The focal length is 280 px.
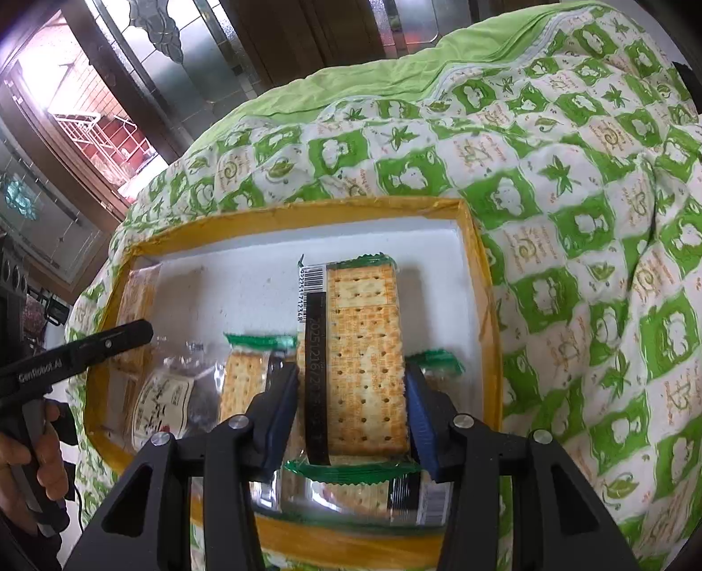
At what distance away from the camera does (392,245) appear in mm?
174

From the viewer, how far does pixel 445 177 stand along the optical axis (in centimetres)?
15.9

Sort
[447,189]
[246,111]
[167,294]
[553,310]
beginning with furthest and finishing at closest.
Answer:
[246,111] > [167,294] > [447,189] > [553,310]

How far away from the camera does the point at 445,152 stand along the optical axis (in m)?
0.160

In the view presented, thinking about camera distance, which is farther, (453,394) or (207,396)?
(207,396)

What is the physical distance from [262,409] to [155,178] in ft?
1.154

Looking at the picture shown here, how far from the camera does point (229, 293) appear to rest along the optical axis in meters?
0.192

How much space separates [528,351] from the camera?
127 millimetres

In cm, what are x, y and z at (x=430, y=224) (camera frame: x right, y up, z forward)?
(5.0, 3.9, 16.6)

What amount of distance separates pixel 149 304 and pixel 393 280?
202 millimetres

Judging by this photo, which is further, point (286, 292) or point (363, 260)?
point (286, 292)

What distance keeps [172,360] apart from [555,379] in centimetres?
24.5

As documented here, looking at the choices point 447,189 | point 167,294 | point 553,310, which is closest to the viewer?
point 553,310

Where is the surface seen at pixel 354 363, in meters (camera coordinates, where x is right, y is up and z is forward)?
(0.001, -0.031, 0.108)

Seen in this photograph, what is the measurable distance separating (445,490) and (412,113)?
312 mm

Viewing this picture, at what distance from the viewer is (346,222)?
0.175 meters

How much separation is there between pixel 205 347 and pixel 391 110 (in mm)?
284

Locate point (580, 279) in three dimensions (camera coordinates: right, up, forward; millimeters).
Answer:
(138, 5, 122)

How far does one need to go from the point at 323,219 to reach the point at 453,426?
142mm

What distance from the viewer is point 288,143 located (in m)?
0.193

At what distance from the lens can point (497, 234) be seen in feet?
0.524

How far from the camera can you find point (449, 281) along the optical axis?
157 mm
